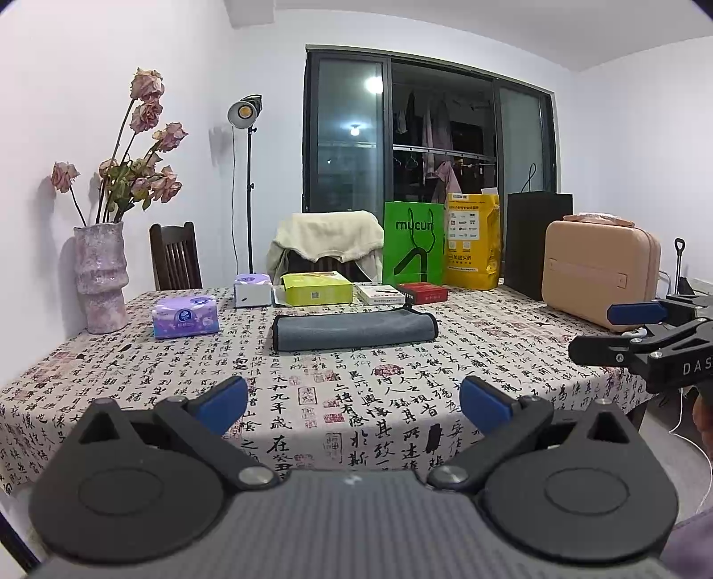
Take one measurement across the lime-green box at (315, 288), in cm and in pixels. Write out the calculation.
Real size ≈ 17.7 cm
Edge pixels: (284, 290), (352, 286)
Size in the image = √((352 − 284)² + (290 − 286)²) = 68 px
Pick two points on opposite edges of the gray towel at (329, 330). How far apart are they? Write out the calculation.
Real size ≈ 29.6 cm
Edge pixels: (272, 334), (436, 324)
Size in the image = √((436 − 272)² + (334 − 324)²) = 164 px
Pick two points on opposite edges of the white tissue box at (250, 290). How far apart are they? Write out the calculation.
Real size ≈ 10.1 cm
Edge pixels: (233, 291), (272, 289)
Size in the image = √((272 − 233)² + (291 − 289)²) = 39 px
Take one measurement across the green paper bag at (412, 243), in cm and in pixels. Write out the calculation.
Real size ≈ 19.1 cm
Edge pixels: (385, 243), (444, 244)
Size in the image = √((444 − 385)² + (244 − 243)²) = 59 px
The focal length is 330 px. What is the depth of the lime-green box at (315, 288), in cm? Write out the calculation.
Depth = focal length × real size ÷ size in the image = 330 × 17.7 ÷ 68 = 85.9 cm
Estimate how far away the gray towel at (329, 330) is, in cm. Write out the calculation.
Depth = focal length × real size ÷ size in the image = 330 × 29.6 ÷ 164 = 59.6 cm
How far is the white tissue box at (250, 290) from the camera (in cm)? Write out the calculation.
Depth = focal length × real size ÷ size in the image = 330 × 10.1 ÷ 39 = 85.5 cm
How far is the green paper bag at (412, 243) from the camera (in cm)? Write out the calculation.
Depth = focal length × real size ÷ size in the image = 330 × 19.1 ÷ 59 = 106.8 cm
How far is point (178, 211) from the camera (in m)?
1.361
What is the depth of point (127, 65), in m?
0.666
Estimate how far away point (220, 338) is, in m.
0.611
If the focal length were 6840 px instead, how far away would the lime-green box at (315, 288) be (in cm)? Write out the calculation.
Depth = focal length × real size ÷ size in the image = 6840 × 17.7 ÷ 68 = 1780.4 cm
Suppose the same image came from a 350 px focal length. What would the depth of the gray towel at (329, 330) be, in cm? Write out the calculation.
Depth = focal length × real size ÷ size in the image = 350 × 29.6 ÷ 164 = 63.2 cm
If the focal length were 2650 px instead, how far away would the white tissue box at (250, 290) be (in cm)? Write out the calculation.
Depth = focal length × real size ÷ size in the image = 2650 × 10.1 ÷ 39 = 686.3 cm
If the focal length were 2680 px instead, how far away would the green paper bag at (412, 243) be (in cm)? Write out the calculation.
Depth = focal length × real size ÷ size in the image = 2680 × 19.1 ÷ 59 = 867.6 cm
